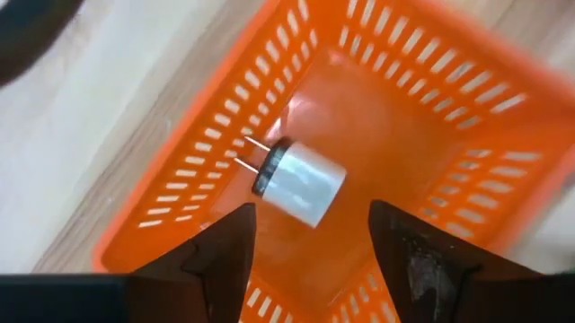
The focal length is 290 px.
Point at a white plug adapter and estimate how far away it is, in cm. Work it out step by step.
Location: (301, 179)
Edge pixels: (269, 202), (302, 145)
Apparent size = sqrt((302 - 269)^2 + (202 - 145)^2) = 66 px
True size ≈ 3.0 cm
Distance from the camera = focal length * true size / apparent size = 290 * 3.0 / 66 = 13.2 cm
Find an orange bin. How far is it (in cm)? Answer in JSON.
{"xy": [409, 135], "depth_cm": 15.0}
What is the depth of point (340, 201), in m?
0.155
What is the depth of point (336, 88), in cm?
15.5
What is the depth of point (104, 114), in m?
0.175
